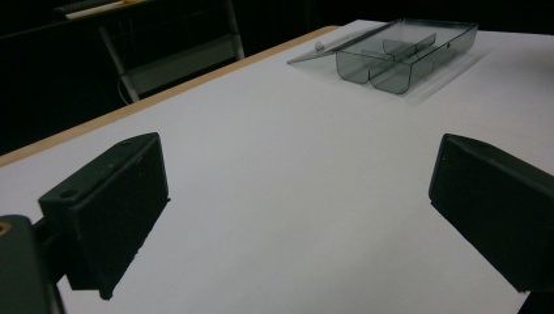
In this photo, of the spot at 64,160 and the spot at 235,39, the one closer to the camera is the spot at 64,160.
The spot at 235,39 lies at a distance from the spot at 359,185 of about one hundred seventy-two centimetres.
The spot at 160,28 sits one hundred sixty-five centimetres from the camera.
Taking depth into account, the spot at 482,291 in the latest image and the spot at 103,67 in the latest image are one hundred ninety-seven centimetres apart.
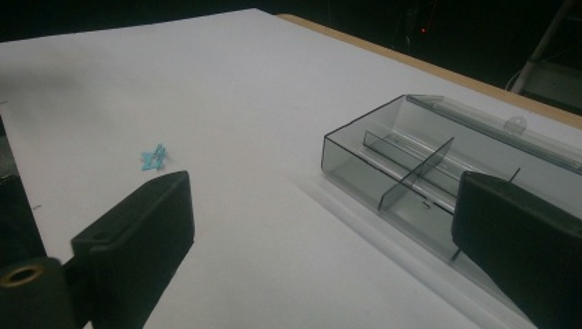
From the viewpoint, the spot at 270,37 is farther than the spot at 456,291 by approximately thirty-seven centimetres.
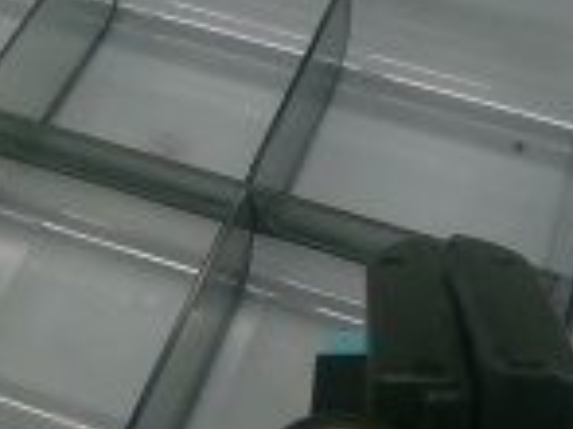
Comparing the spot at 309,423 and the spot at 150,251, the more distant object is the spot at 150,251.
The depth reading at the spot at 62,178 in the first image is thirty-six centimetres.
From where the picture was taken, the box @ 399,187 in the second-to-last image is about twenty centimetres away.
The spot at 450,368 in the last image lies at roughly eight centimetres from the camera.
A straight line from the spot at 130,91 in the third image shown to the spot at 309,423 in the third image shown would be fourteen centimetres long.
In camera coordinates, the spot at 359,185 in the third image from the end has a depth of twenty-seven centimetres.
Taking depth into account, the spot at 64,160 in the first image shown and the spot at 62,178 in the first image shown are five centimetres apart.
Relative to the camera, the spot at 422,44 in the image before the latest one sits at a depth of one hundred ninety-eight centimetres.
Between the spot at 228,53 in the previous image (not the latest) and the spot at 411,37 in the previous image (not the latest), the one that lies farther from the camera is the spot at 411,37 in the previous image (not the latest).
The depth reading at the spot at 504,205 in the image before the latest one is eight centimetres.
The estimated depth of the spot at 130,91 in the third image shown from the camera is twenty centimetres.
